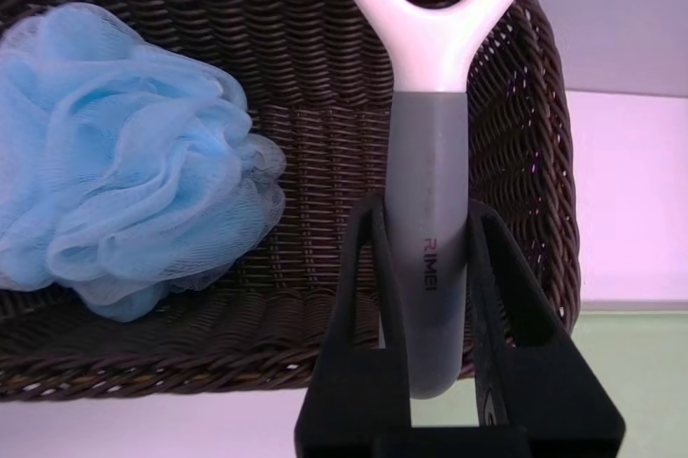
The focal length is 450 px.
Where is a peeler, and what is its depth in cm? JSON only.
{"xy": [430, 38], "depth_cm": 9.8}
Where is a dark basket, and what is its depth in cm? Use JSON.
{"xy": [271, 24], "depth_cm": 24.5}
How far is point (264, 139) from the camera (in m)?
0.237
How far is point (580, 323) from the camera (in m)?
0.304
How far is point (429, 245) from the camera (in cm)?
11.0
